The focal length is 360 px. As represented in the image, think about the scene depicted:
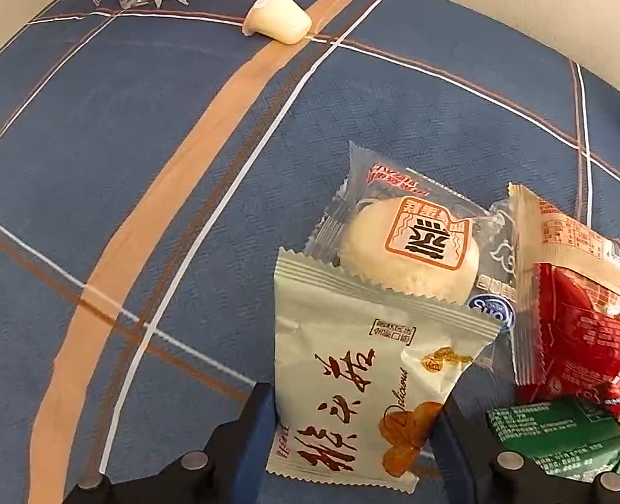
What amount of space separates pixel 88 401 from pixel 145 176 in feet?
0.390

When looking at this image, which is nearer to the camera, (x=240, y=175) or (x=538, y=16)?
(x=240, y=175)

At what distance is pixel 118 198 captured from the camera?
0.584ft

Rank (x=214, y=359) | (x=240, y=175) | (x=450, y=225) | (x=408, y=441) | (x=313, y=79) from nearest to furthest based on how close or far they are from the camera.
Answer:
(x=408, y=441), (x=450, y=225), (x=214, y=359), (x=240, y=175), (x=313, y=79)

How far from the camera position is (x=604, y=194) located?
0.188 meters

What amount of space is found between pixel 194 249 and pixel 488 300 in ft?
0.424

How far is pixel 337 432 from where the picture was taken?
0.100 meters

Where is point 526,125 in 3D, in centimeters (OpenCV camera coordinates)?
(14.4, -9.3, 20.7)

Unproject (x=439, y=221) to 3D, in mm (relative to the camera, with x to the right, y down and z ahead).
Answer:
(46, -12, 124)

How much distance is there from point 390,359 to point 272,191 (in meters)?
0.112

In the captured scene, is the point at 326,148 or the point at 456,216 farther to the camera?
the point at 326,148

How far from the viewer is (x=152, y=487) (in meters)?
0.064

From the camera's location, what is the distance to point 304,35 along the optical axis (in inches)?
9.13

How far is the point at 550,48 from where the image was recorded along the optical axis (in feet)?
0.875

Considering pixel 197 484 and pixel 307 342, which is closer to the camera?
pixel 197 484

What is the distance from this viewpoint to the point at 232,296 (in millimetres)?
158

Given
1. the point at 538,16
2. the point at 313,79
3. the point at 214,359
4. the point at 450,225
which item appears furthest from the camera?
the point at 538,16

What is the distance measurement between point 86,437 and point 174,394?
0.054 m

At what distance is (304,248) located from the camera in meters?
0.167

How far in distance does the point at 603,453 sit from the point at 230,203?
0.671 ft

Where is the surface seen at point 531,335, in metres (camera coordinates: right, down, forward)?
(0.089, 0.032, 0.124)

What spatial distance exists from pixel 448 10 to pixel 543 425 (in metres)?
0.340

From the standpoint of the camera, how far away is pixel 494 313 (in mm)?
115
